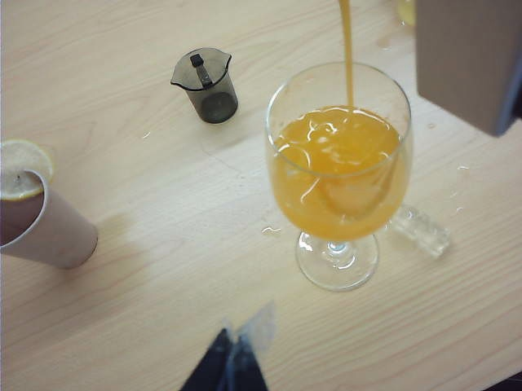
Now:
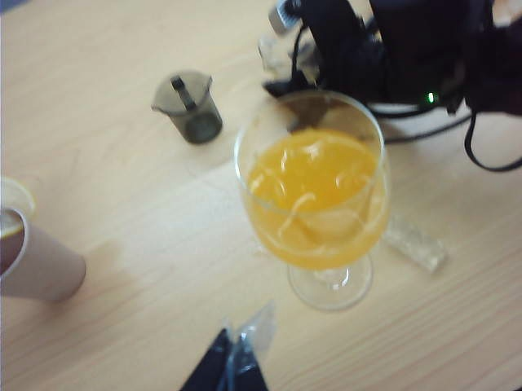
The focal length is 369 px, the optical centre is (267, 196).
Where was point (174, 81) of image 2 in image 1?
[193, 58]
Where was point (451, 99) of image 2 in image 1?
moved
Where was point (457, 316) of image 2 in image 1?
[460, 302]
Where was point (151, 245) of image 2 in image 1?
[162, 218]
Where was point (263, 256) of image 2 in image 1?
[273, 235]
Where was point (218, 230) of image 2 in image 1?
[229, 208]
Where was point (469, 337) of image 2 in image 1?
[470, 323]
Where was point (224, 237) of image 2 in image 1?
[235, 215]
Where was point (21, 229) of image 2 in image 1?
[40, 192]
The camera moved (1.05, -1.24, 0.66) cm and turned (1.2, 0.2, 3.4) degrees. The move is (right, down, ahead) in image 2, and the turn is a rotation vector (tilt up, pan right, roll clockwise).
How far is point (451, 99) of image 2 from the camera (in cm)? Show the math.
Match in image 1: it moved, so can't triangulate
Depth ≈ 29.3 cm
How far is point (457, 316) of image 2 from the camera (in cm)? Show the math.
Match in image 1: (460, 302)
Lens distortion: small
Corrected for the turn = (460, 302) rotated by (-1.2, -0.2, -3.4) degrees = (466, 299)
Shift in y = 299 - 316 = -17 px
Pixels from centre = 299 - 196 = 103 px
Depth = (focal length · move down - pixels from centre · move ahead) / shift = (369 · (-1.24) - 103 · 0.66) / (-17) = (-457.56 - 67.98) / (-17) = -525.54 / (-17) = 30.9 cm
